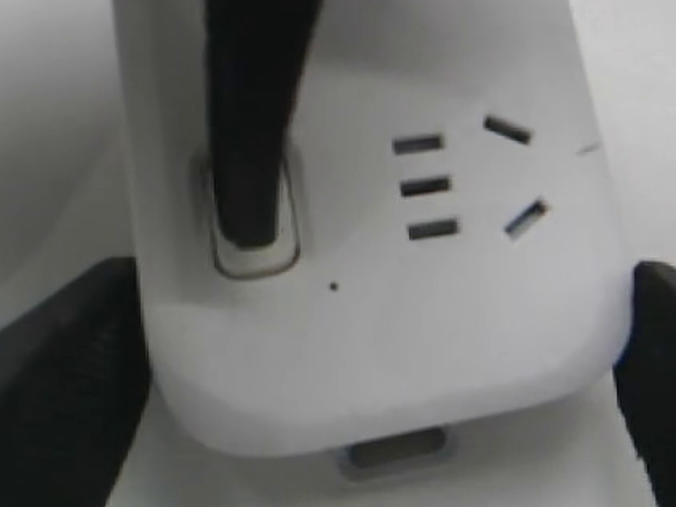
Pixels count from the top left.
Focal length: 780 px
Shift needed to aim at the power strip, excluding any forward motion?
Right by 0.7 cm, up by 1.9 cm

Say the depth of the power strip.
9.9 cm

